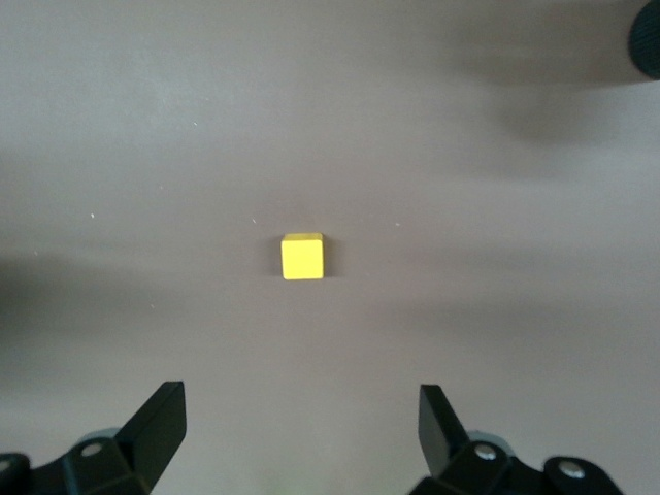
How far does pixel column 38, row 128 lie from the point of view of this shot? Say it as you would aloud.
Fifty-one centimetres
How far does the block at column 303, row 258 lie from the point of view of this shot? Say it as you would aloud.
Forty-nine centimetres
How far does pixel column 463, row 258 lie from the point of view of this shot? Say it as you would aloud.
Fifty-four centimetres
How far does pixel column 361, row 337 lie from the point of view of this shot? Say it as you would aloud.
Fifty-seven centimetres
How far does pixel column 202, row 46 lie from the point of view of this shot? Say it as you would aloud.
Forty-nine centimetres
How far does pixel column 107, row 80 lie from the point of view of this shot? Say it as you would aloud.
Fifty centimetres
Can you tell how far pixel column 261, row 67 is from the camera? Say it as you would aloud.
Forty-nine centimetres
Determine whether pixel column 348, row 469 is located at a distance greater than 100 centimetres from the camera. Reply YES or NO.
NO
